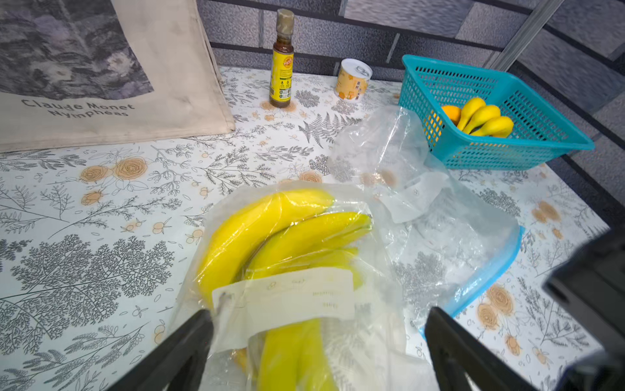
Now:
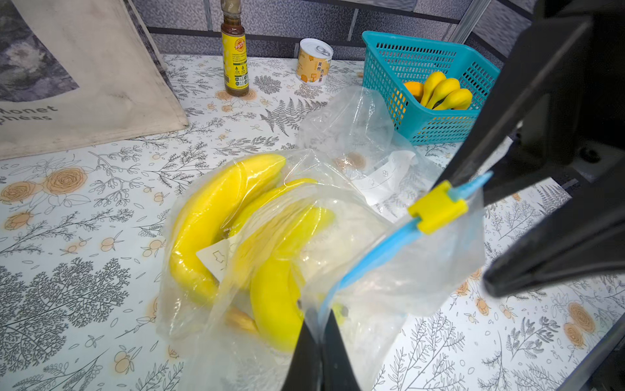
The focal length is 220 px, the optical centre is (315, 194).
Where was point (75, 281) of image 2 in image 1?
[129, 256]
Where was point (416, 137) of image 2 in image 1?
[450, 161]
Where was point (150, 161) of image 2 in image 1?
[200, 159]
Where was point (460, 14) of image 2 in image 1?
[504, 42]
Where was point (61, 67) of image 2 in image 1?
[144, 73]
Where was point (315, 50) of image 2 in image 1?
[355, 70]
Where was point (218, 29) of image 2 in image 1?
[268, 47]
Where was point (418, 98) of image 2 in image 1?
[455, 122]
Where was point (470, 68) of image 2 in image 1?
[512, 97]
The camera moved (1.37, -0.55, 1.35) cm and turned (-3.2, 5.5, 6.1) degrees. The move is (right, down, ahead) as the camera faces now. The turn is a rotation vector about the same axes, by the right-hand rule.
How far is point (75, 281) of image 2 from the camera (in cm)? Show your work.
Match in image 1: (129, 256)
Lens distortion: small
Corrected for the turn = (129, 256) rotated by (3.2, -5.5, -6.1) degrees = (101, 270)
Parallax in x = 101 - 75 = 26 px
Pixels from centre = 101 - 315 = -214 px
Depth = (focal length * move right - pixels from centre * move ahead) / parallax = (220 * 1.37 - (-214) * 1.35) / 26 = (301.4 - (-288.9)) / 26 = 590.3 / 26 = 22.7 cm
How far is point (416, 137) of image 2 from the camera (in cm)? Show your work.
Match in image 1: (450, 161)
Lens distortion: small
Corrected for the turn = (450, 161) rotated by (3.2, -5.5, -6.1) degrees = (419, 138)
Parallax in x = 419 - 416 = 3 px, too small to triangulate
Estimated depth ≈ 43.6 cm
